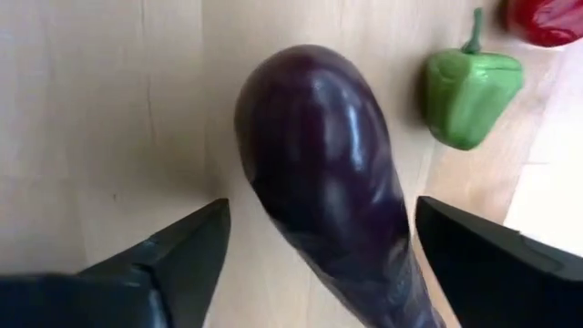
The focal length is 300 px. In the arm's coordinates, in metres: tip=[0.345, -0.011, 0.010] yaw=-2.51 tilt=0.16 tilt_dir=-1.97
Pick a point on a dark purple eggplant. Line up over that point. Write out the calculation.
Dark purple eggplant: pixel (324, 173)
Spot straight below the gripper: (318, 215)
Error right in the image ≈ -0.007 m, ignoring height (the point only appears right of the landing spot because of the viewpoint)
Error up in the image ≈ 0.028 m
Image right, in the arm's axes = (cos(yaw), sin(yaw)) = (cos(-2.51), sin(-2.51)) = (-0.807, -0.590)
Image up, in the arm's axes = (-sin(yaw), cos(yaw)) = (0.590, -0.807)
Move = error right * image right + error up * image up = -0.007 * (-0.807, -0.590) + 0.028 * (0.590, -0.807) = (0.022, -0.018) m
Goal = tip + move = (0.345, -0.011) + (0.022, -0.018) = (0.367, -0.029) m
Distance to move = sqrt(0.022^2 + (-0.018)^2) = 0.028 m
Lined up already (within 0.02 m)? 0.028 >= 0.02, so no
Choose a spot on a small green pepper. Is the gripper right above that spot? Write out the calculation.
Small green pepper: pixel (469, 87)
Spot straight below the gripper: (318, 215)
Error right in the image ≈ 0.047 m
Error up in the image ≈ 0.046 m
Image right, in the arm's axes = (cos(yaw), sin(yaw)) = (cos(-2.51), sin(-2.51)) = (-0.807, -0.590)
Image up, in the arm's axes = (-sin(yaw), cos(yaw)) = (0.590, -0.807)
Move = error right * image right + error up * image up = 0.047 * (-0.807, -0.590) + 0.046 * (0.590, -0.807) = (-0.011, -0.065) m
Goal = tip + move = (0.345, -0.011) + (-0.011, -0.065) = (0.334, -0.076) m
Distance to move = sqrt((-0.011)^2 + (-0.065)^2) = 0.066 m
Lined up (within 0.02 m)? 0.066 >= 0.02, so no
